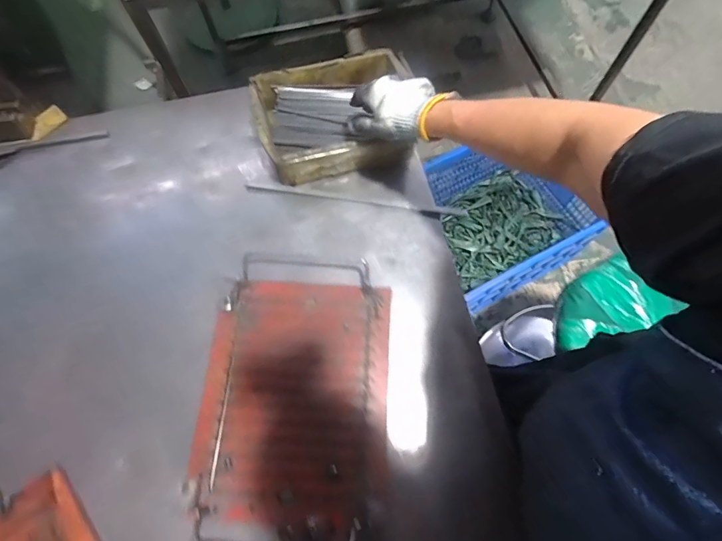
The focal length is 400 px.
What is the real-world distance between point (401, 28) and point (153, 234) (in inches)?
57.61

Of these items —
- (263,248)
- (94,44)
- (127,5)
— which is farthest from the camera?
(94,44)

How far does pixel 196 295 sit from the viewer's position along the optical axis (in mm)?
599

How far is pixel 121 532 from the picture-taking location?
472 millimetres

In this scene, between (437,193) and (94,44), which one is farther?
(94,44)

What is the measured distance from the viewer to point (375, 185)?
2.151 ft

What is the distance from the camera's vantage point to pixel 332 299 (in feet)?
1.879

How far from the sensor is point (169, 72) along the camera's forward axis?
835 millimetres

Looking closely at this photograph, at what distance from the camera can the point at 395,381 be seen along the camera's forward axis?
53.8 cm

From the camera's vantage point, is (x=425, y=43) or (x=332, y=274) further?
(x=425, y=43)

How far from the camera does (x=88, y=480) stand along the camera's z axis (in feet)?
1.637

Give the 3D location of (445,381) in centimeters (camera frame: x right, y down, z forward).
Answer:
(11.4, 15.1, 54.2)

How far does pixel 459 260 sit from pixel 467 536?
0.920m

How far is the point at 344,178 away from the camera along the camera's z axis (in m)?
0.655

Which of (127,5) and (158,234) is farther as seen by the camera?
(127,5)

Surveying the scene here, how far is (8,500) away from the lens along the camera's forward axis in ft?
1.591

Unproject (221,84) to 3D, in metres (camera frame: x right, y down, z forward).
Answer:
(-0.568, -0.757, 1.636)

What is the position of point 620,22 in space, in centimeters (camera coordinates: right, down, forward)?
(114.0, -109.0, 176.2)

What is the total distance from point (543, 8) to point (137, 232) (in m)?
1.888

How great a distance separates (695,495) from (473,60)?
1809 millimetres

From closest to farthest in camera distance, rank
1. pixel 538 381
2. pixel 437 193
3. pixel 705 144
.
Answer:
pixel 705 144 → pixel 538 381 → pixel 437 193

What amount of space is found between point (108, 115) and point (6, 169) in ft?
0.609

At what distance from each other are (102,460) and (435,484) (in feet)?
1.371
